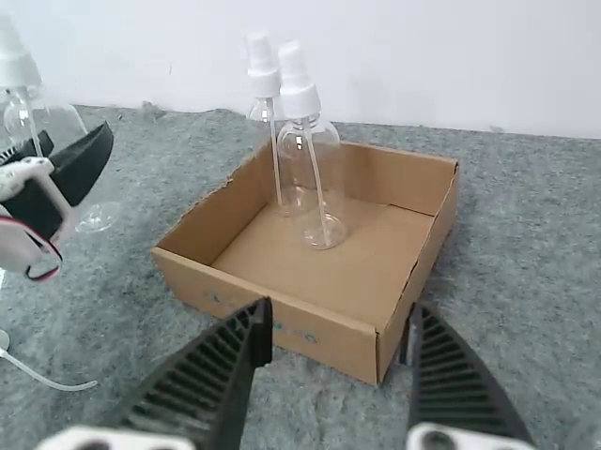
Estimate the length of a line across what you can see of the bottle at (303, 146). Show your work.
True span: about 5.4 cm
Edge pixels: (278, 152), (339, 138)
Span in pixels = sqrt((339 - 278)^2 + (152 - 138)^2) = 63 px
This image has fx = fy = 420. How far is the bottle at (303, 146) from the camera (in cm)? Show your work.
Distance from the camera = focal length * true span / span in pixels = 420 * 5.4 / 63 = 36.0 cm
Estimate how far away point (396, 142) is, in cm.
53.2
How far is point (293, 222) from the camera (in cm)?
42.5
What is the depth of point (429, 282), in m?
0.357
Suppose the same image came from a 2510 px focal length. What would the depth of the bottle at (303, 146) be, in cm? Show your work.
Distance from the camera = focal length * true span / span in pixels = 2510 * 5.4 / 63 = 215.1 cm
